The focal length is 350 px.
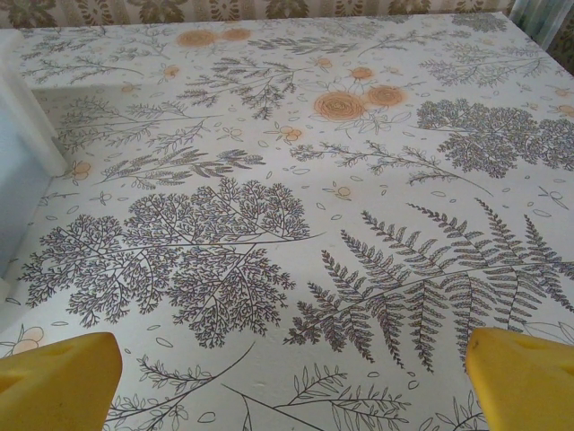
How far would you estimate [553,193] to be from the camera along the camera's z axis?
0.218 m

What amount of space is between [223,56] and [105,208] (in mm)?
196

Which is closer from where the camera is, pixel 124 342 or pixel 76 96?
pixel 124 342

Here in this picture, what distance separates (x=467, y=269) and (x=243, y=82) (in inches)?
9.03

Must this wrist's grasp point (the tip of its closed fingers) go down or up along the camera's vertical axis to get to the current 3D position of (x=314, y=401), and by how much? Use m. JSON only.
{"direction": "down", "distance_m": 0.042}

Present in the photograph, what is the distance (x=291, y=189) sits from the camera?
221 mm

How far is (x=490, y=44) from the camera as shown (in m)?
0.347

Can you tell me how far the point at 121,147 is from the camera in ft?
0.812

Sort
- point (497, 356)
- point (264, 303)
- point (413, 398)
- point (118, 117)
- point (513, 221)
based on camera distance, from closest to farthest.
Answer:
point (497, 356)
point (413, 398)
point (264, 303)
point (513, 221)
point (118, 117)

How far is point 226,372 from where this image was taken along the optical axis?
15.2cm

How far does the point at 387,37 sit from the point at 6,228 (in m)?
0.359

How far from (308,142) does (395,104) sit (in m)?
0.087

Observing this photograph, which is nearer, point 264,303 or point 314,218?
point 264,303

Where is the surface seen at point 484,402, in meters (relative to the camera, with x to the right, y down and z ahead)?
(0.049, 0.047, 0.087)

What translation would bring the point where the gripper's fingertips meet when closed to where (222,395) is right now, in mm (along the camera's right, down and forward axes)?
(-29, 40, 53)

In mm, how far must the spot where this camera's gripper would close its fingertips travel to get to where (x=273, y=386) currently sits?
67

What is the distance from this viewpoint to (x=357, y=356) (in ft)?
0.512

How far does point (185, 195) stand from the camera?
219 mm

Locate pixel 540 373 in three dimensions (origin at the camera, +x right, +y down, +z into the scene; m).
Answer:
(0.049, 0.031, 0.068)

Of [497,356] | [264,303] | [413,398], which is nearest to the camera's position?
[497,356]

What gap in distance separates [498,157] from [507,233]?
6.7cm

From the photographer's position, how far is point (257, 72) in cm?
31.2

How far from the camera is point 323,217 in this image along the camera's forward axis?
8.14 inches

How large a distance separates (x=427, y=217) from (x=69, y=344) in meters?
0.185

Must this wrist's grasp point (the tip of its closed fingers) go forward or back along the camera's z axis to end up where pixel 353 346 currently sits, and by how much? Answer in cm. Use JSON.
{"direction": "forward", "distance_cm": 6.6}

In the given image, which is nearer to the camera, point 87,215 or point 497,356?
point 497,356

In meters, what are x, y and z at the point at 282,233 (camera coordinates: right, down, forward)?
(-0.004, 0.011, 0.200)
